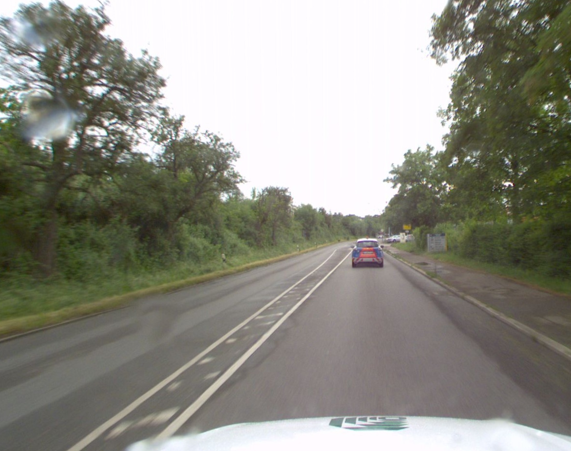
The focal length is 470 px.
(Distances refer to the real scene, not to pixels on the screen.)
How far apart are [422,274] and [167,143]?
55.2ft

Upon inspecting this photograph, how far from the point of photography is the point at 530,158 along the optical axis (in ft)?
44.6

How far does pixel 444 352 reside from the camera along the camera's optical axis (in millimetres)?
6018

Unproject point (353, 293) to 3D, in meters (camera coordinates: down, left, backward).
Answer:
(1.86, -1.96, -12.81)

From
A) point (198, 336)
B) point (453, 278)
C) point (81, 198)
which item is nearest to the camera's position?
point (198, 336)

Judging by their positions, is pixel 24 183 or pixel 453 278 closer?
pixel 453 278

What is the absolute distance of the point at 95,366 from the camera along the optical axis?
653 centimetres

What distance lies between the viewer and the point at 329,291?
13700mm

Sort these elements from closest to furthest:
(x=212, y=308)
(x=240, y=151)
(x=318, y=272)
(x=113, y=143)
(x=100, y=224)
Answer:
(x=212, y=308)
(x=113, y=143)
(x=318, y=272)
(x=100, y=224)
(x=240, y=151)

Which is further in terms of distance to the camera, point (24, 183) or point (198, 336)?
point (24, 183)

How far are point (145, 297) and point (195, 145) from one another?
13155 mm

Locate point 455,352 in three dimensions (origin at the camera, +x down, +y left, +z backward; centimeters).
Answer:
(165, -225, -590)

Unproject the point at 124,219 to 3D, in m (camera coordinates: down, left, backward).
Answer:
(-0.27, 7.49, -24.50)

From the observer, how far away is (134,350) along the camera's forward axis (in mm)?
7345

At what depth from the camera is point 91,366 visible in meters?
6.53

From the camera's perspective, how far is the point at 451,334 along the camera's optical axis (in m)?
6.99

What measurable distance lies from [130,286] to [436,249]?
23.4 meters

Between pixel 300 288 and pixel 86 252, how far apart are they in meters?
9.86

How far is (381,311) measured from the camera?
956cm

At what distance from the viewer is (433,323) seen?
318 inches

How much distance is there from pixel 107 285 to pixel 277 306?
326 inches

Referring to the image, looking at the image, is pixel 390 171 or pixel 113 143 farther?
pixel 390 171

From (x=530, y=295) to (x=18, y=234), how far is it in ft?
51.6
